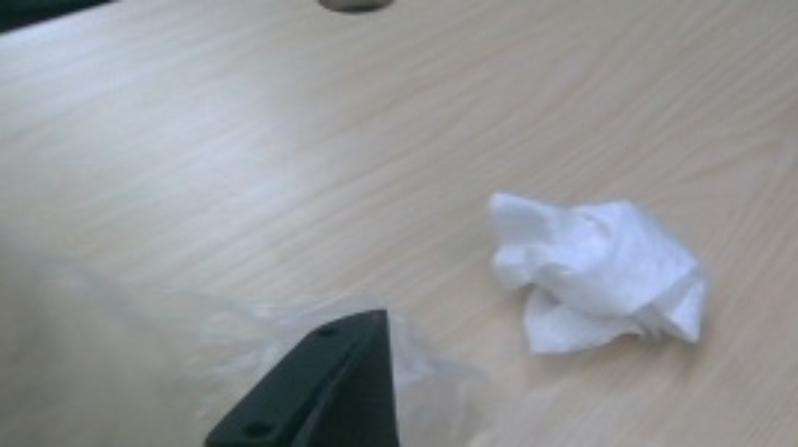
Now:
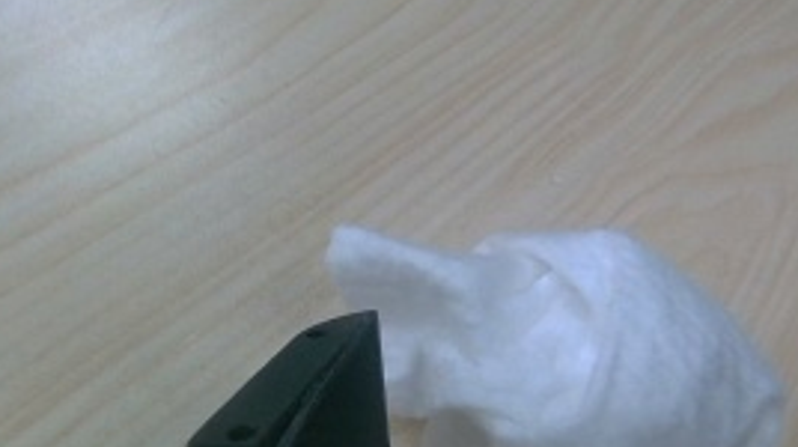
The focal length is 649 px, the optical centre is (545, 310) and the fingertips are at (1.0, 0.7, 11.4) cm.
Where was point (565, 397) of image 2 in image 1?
[597, 257]
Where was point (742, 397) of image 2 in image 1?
[680, 265]
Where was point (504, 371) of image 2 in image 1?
[568, 251]
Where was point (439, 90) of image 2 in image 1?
[533, 155]
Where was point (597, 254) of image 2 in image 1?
[614, 210]
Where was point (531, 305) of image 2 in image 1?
[583, 226]
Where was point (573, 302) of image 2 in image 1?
[601, 231]
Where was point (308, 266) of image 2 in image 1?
[467, 232]
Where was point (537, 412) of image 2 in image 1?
[581, 265]
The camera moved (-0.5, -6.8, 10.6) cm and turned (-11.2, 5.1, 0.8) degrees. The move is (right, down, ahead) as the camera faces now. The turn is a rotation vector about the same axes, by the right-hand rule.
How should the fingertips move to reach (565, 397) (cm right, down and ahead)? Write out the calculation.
Match in image 1: (597, 257)
Lens distortion: small
Without the rotation = (597, 257) rotated by (11.2, -5.1, -0.8) degrees = (538, 125)
Shift in y = 125 - 397 = -272 px
Pixels from centre = 125 - 310 = -185 px
Depth = (focal length × move down - pixels from centre × move ahead) / shift = (649 × (-6.8) - (-185) × 10.6) / (-272) = (-4413.2 - (-1961)) / (-272) = -2452.2 / (-272) = 9.0 cm
Right of the camera = (x - centre x) × depth / focal length = (565 - 545) × 9.0 / 649 = 0.3 cm
Down from the camera = (y - centre y) × depth / focal length = (397 - 310) × 9.0 / 649 = 1.2 cm
From the fingertips = (right, down, depth) - fingertips = (0.3, 1.2, 9.0) - (1.0, 0.7, 11.4) = (-0.7, 0.5, -2.4) cm
Between the fingers? yes
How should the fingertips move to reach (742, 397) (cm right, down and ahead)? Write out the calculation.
Match in image 1: (680, 265)
Lens distortion: small
Without the rotation = (680, 265) rotated by (11.2, -5.1, -0.8) degrees = (622, 134)
Shift in y = 134 - 397 = -263 px
Pixels from centre = 134 - 310 = -176 px
Depth = (focal length × move down - pixels from centre × move ahead) / shift = (649 × (-6.8) - (-176) × 10.6) / (-263) = (-4413.2 - (-1865.6)) / (-263) = -2547.6 / (-263) = 9.7 cm
Right of the camera = (x - centre x) × depth / focal length = (742 - 545) × 9.7 / 649 = 2.9 cm
Down from the camera = (y - centre y) × depth / focal length = (397 - 310) × 9.7 / 649 = 1.3 cm
From the fingertips = (right, down, depth) - fingertips = (2.9, 1.3, 9.7) - (1.0, 0.7, 11.4) = (1.9, 0.6, -1.7) cm
Between the fingers? yes
